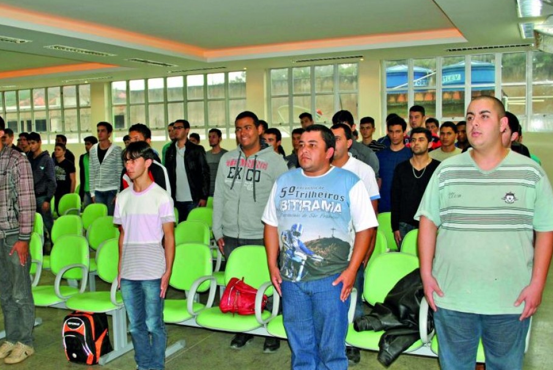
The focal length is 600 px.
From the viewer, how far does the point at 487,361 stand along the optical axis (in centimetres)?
277

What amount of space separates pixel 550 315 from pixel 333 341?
2.95 meters

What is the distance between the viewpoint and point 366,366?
3988 mm

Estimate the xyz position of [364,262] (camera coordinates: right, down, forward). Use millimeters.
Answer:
(571, 501, 3916)

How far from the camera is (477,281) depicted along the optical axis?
2.64m

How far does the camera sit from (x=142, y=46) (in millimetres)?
9983

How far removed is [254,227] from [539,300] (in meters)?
2.15

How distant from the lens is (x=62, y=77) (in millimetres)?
13677

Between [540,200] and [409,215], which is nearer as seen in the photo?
[540,200]

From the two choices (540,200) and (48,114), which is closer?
(540,200)

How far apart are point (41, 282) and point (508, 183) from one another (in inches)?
203

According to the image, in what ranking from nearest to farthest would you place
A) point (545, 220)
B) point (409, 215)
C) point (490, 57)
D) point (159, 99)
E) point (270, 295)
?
point (545, 220) → point (270, 295) → point (409, 215) → point (490, 57) → point (159, 99)

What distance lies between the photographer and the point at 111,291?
4.02m

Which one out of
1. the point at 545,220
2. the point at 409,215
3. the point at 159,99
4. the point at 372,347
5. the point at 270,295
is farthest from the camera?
the point at 159,99

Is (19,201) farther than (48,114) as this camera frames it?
No

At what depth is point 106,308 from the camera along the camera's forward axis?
404cm

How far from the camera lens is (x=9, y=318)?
4203 mm

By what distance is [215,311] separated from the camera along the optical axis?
12.6 ft

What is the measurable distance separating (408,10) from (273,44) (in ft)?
10.5

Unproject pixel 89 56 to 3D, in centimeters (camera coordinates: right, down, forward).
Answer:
(-342, -234, 1087)

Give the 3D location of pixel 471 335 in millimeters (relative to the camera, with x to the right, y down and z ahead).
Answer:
(876, 679, 2738)

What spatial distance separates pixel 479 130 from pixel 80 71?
1191 centimetres

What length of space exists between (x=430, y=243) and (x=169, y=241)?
61.5 inches
